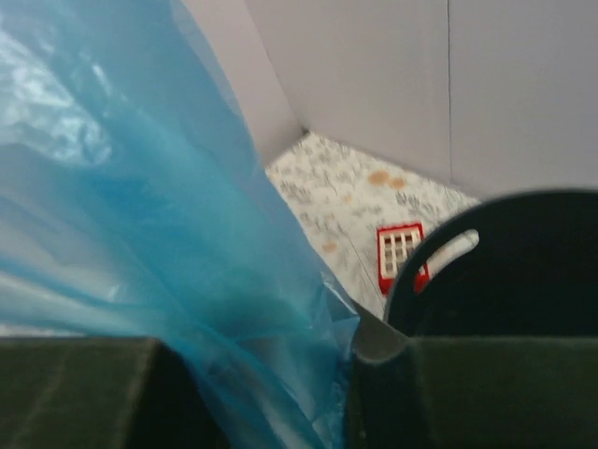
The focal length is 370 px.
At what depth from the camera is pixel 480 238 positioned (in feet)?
0.857

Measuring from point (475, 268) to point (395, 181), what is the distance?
371 millimetres

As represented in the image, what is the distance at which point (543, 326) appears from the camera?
12.88 inches

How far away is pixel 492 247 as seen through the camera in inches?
10.50

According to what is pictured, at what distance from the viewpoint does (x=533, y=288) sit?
0.295 meters

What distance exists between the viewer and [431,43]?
443mm

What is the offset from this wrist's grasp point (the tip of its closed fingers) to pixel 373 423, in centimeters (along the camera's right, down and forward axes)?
(1.3, 1.0, -9.4)

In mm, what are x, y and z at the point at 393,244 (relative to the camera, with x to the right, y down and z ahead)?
(130, 22, 507)

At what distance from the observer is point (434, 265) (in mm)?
503

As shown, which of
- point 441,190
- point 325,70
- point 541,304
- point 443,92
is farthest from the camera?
point 325,70

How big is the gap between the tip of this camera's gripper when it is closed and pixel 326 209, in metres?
0.505

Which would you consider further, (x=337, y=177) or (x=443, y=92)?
(x=337, y=177)

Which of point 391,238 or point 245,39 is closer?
point 391,238

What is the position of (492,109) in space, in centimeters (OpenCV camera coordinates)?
(23.5, -14.4, 44.1)

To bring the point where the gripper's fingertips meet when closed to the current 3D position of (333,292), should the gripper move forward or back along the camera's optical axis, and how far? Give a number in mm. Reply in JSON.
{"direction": "back", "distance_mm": 36}

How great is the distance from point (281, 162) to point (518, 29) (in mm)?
504

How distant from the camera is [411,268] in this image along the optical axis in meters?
0.236

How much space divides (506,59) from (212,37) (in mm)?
499

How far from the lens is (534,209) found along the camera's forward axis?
23.9 cm

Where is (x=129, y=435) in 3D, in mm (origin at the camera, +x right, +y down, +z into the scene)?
(-15, 18, 32)

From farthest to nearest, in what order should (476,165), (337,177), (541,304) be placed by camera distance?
(337,177) > (476,165) > (541,304)

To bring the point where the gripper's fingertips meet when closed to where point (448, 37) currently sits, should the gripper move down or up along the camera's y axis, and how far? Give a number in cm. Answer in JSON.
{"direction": "up", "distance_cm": 24.0}

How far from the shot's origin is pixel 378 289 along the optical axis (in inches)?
20.02

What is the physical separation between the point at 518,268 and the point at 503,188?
0.890ft

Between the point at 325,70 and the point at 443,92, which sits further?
the point at 325,70

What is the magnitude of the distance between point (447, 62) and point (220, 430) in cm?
48.9

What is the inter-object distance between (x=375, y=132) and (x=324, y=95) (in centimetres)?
12.5
